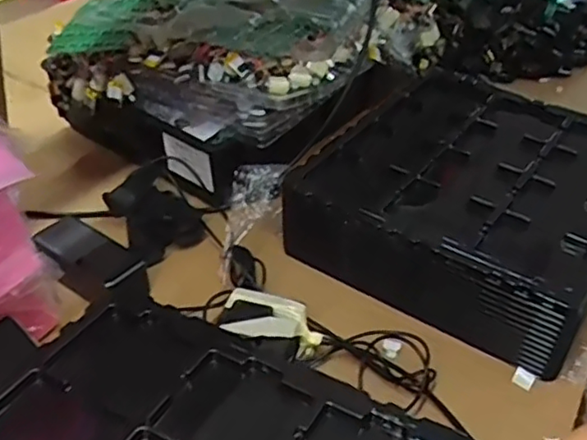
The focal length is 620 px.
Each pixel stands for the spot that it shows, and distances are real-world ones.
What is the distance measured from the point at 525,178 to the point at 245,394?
0.395 metres

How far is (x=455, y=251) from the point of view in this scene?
0.587 metres

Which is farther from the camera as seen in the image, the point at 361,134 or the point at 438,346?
the point at 361,134

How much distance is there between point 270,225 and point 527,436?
0.358m

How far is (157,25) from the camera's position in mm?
783

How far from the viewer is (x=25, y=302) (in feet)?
1.980

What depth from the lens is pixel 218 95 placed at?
0.740 meters

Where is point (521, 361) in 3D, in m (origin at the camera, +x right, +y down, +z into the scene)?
(0.226, 0.140, 0.601)

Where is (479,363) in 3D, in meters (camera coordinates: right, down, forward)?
(0.186, 0.143, 0.609)

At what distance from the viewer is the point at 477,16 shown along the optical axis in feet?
3.926

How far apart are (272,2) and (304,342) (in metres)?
0.469

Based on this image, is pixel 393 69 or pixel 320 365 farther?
pixel 393 69

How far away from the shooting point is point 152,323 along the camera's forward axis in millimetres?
538

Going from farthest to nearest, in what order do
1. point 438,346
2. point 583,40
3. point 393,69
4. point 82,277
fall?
point 583,40
point 393,69
point 82,277
point 438,346

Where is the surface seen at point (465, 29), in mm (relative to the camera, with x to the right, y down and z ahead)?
(334, -371, 1188)

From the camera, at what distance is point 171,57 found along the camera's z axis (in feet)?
2.545

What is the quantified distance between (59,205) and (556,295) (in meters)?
0.648

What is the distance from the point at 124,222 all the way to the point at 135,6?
0.944 feet

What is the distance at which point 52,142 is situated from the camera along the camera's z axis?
2.954ft

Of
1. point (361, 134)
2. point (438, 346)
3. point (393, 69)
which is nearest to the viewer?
point (438, 346)

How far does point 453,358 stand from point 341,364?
0.367 feet

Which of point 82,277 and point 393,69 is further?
point 393,69

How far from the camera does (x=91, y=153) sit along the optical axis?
2.909 ft
